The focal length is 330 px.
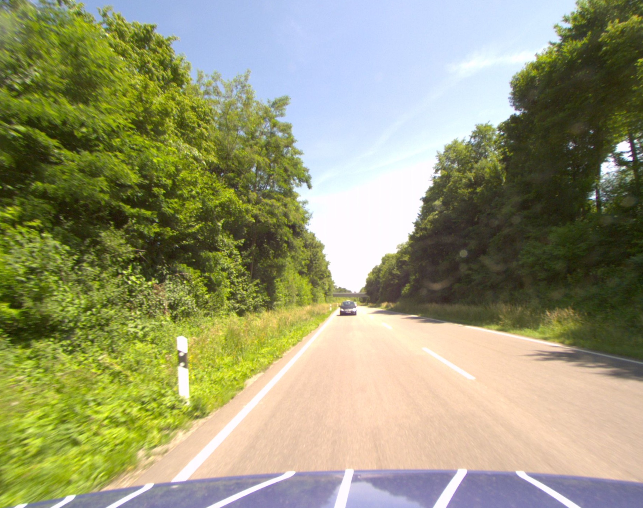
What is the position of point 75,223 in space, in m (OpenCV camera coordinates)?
(-7.36, -0.81, 11.04)

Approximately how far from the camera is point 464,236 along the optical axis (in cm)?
3407

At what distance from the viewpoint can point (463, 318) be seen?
21246 mm

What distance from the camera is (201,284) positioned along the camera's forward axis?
1467 centimetres

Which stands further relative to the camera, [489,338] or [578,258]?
[578,258]

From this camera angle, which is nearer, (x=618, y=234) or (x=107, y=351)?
(x=107, y=351)

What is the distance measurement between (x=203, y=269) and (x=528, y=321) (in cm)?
1499

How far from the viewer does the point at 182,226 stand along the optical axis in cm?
1258

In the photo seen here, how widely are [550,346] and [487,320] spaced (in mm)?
8565

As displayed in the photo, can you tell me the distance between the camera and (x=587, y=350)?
832 centimetres

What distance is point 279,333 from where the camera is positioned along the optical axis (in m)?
14.4

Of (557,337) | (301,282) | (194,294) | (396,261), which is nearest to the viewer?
(557,337)

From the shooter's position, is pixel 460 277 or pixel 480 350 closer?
pixel 480 350

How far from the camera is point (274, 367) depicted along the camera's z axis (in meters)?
8.73

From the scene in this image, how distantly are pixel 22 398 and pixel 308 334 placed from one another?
40.7 ft

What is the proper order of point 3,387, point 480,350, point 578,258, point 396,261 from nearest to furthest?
point 3,387 → point 480,350 → point 578,258 → point 396,261

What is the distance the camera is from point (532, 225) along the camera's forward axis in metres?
22.0

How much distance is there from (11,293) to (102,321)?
2011mm

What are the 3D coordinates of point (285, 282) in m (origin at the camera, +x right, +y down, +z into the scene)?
(-3.67, 3.11, 35.47)

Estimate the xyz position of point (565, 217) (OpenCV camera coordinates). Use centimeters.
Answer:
(1736, -260, 2280)

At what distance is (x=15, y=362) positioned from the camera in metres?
6.14

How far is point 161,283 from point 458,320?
56.1 ft

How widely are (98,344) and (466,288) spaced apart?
2906 centimetres
